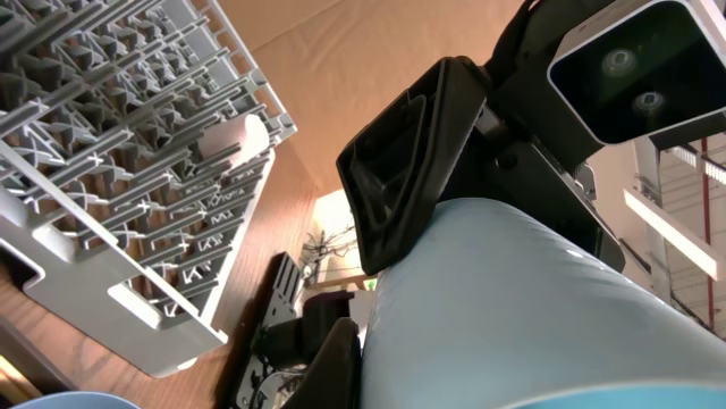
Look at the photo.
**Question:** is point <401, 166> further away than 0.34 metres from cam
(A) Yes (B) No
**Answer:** (B) No

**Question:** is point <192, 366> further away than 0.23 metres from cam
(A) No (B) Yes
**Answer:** (B) Yes

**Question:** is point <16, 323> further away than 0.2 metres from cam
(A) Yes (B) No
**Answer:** (A) Yes

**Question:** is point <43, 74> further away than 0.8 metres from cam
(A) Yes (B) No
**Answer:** (B) No

